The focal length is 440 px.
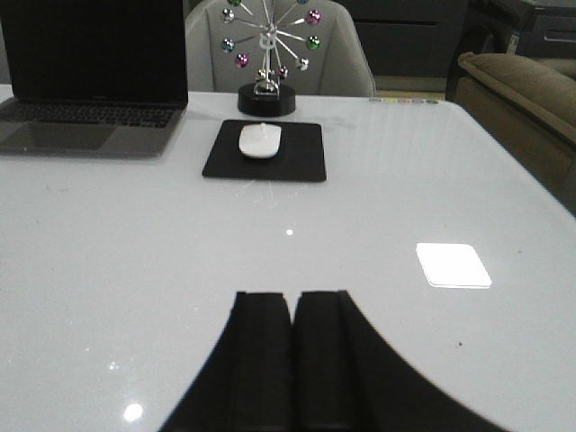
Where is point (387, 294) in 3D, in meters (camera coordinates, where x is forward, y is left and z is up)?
(0.405, -0.093, -0.081)

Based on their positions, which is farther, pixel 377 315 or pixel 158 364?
pixel 377 315

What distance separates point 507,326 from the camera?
0.379 meters

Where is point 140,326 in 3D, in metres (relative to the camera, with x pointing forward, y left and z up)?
(0.362, 0.117, -0.098)

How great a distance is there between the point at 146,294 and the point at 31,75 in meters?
0.570

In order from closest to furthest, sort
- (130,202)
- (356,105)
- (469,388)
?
(469,388), (130,202), (356,105)

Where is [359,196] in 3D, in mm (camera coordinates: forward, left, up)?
(551, -93, 11)

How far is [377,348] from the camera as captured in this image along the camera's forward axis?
0.287ft

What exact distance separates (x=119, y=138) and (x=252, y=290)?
368 mm

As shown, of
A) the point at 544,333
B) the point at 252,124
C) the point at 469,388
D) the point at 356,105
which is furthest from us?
the point at 356,105

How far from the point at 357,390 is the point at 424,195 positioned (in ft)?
1.673

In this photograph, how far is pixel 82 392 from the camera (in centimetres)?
31.0

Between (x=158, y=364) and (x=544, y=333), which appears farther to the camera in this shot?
(x=544, y=333)

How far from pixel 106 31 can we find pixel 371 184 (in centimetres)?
50.7

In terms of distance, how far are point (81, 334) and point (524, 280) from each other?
40.0 cm

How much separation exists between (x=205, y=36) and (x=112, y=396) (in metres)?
0.853

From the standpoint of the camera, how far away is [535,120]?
1.192 metres

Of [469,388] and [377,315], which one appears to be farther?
[377,315]

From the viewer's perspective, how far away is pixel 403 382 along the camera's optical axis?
0.252ft

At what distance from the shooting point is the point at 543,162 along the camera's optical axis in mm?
1146

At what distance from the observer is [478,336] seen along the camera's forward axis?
1.210ft

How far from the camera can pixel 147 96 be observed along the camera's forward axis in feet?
2.563

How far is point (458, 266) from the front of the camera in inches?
17.45
